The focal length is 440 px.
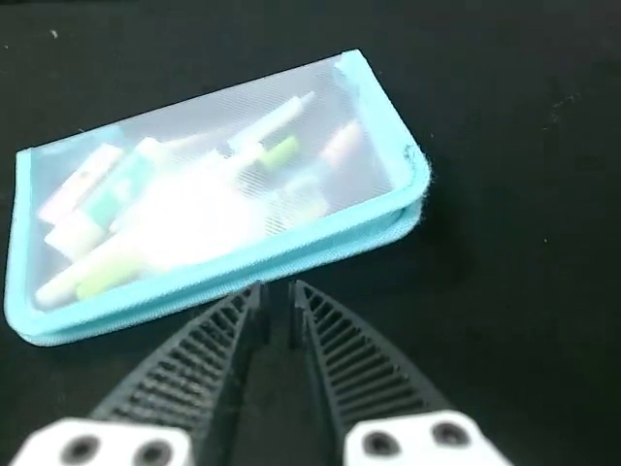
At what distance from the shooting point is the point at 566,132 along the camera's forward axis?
0.25 m

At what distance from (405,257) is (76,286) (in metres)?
0.17

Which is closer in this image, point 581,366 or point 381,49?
point 581,366

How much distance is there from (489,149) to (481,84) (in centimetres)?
5.3

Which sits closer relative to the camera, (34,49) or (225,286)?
(225,286)

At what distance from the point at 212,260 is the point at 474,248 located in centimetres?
12.9

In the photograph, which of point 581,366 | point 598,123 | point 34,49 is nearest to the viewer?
point 581,366

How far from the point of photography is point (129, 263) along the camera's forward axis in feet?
0.77

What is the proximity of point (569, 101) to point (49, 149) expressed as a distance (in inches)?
12.63

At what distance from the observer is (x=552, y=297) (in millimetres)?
200

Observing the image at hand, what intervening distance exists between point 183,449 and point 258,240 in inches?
6.40

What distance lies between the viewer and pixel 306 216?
0.790 ft

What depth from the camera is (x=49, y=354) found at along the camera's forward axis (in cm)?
21.4

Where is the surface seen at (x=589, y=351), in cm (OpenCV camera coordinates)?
(12.0, 5.2, 18.6)

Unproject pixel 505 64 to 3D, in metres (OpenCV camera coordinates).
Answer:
(0.129, -0.105, 0.284)

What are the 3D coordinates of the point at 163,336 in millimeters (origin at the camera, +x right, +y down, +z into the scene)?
(-68, 52, 213)

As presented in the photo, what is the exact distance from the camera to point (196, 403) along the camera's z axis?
8.9 cm

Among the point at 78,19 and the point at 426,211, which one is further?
the point at 78,19

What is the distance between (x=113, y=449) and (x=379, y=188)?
7.67 inches

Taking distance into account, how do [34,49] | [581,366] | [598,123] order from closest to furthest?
[581,366] → [598,123] → [34,49]

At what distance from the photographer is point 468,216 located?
228 millimetres

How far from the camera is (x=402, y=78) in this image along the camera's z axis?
0.29 m

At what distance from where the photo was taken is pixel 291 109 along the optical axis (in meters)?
0.29
